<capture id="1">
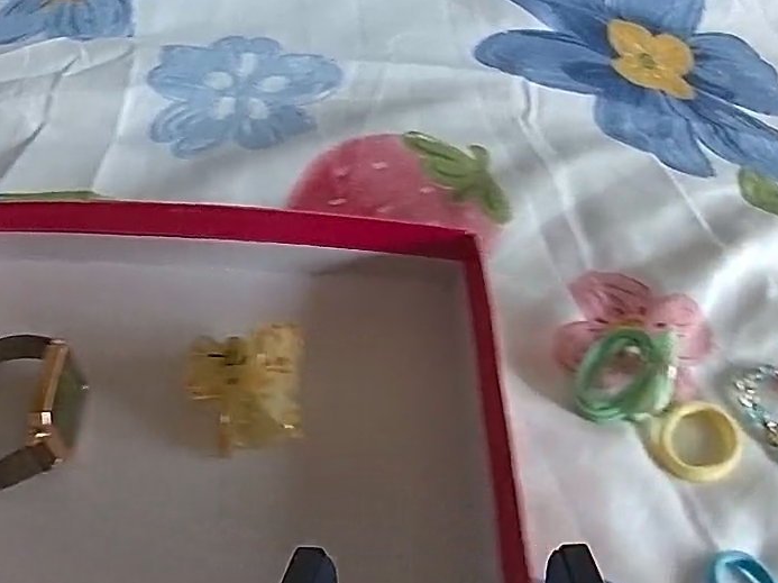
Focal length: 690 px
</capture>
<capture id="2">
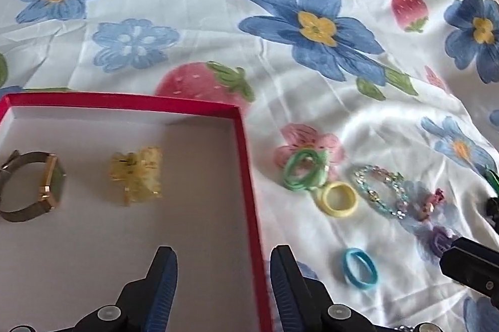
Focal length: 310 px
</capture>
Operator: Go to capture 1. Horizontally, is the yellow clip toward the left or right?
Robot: Left.
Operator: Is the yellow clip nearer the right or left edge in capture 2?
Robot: Left.
